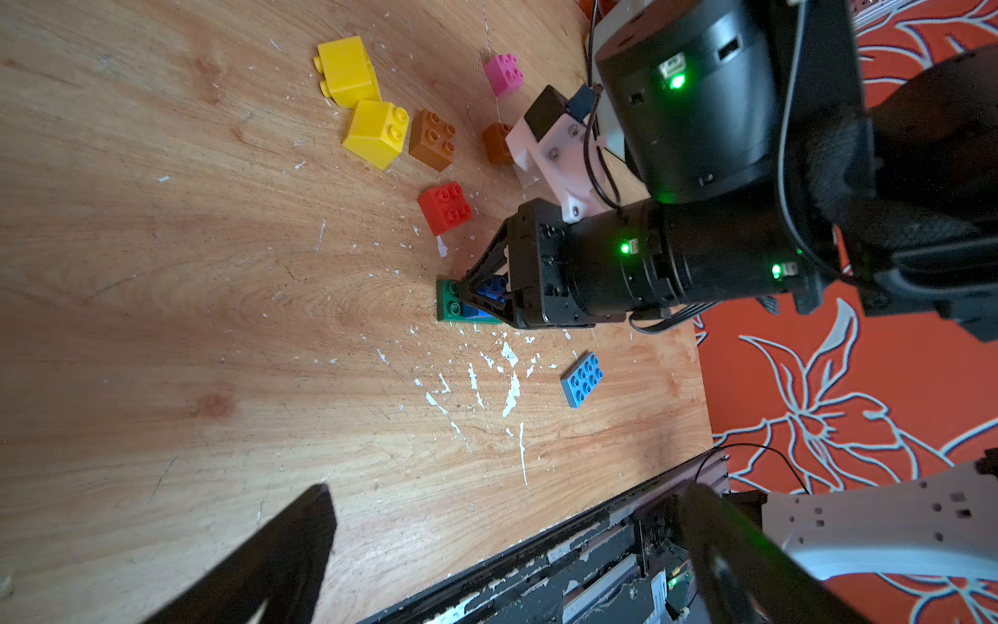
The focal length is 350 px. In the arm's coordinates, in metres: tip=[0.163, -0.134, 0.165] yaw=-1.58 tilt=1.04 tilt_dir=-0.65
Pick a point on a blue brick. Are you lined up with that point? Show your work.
Blue brick: pixel (493, 288)
Going straight down, the gripper lands at: (312, 455)
Offset right in the image ≈ 0.092 m
Offset up in the image ≈ 0.103 m
Image right, in the arm's axes = (cos(yaw), sin(yaw)) = (cos(-1.58), sin(-1.58)) = (-0.009, -1.000)
Image up, in the arm's axes = (-sin(yaw), cos(yaw)) = (1.000, -0.009)
Move = offset right × image right + offset up × image up = 0.092 × (-0.009, -1.000) + 0.103 × (1.000, -0.009) = (0.102, -0.093) m
Goal = tip + move = (0.163, -0.134) + (0.102, -0.093) = (0.265, -0.227) m
Distance to move = √(0.102² + (-0.093)²) = 0.138 m
Lined up (within 0.02 m)? 0.138 ≥ 0.02, so no
